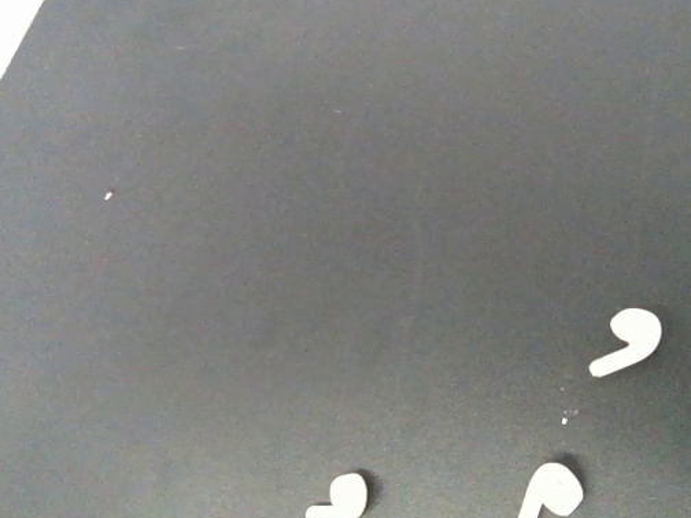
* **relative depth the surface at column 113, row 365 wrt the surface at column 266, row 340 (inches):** 2.3
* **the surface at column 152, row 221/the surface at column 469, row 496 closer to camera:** surface at column 469, row 496
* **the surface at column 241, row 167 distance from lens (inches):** 15.3
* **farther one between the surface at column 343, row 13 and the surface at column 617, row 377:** surface at column 343, row 13
